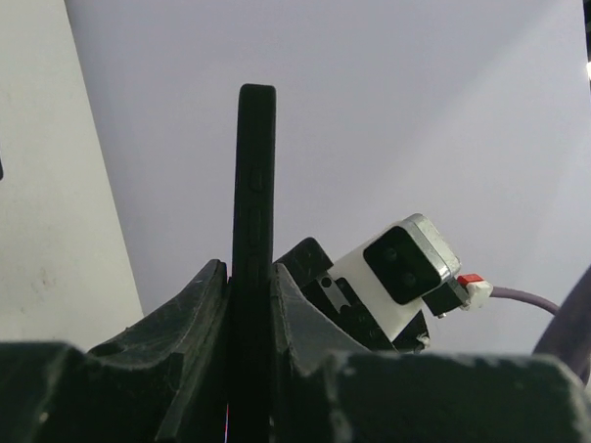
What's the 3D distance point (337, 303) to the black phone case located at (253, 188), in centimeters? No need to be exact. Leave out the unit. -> 15
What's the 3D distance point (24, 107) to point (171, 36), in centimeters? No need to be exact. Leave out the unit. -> 35
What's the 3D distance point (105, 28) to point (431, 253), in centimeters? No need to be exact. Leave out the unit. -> 79
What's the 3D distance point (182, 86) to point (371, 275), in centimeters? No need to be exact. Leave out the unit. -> 65
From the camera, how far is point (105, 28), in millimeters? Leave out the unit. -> 776
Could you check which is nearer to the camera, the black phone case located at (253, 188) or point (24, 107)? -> black phone case located at (253, 188)
